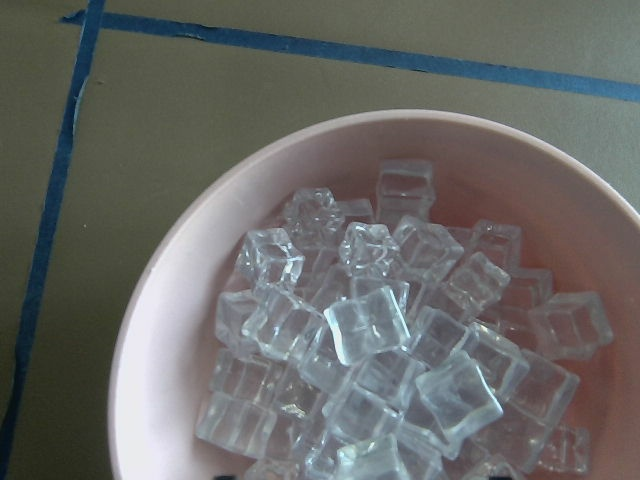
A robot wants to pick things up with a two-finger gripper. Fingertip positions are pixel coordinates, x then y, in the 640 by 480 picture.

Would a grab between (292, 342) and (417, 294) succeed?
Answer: Yes

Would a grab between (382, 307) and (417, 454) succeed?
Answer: No

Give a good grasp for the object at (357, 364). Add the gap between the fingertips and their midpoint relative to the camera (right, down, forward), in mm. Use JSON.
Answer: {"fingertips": [[296, 356], [423, 310]], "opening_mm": 55, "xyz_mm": [16, 38, 185]}

